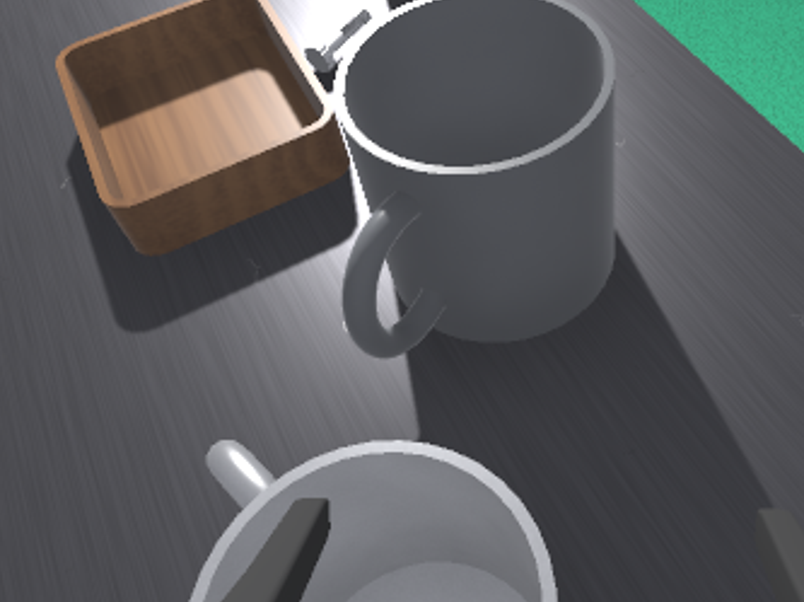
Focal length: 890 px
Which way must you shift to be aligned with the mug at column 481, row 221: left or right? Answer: It's left for the mug at column 481, row 221.
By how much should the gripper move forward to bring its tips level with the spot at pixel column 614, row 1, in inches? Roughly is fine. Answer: Approx. 13 in.
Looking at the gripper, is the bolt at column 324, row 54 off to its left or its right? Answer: I'm going with left.
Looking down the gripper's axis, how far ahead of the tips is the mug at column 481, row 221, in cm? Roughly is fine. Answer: Close to 15 cm.
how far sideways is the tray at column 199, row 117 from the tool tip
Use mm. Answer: Maybe 157 mm to the left.
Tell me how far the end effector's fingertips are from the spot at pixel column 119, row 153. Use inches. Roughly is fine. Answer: 13 in away.
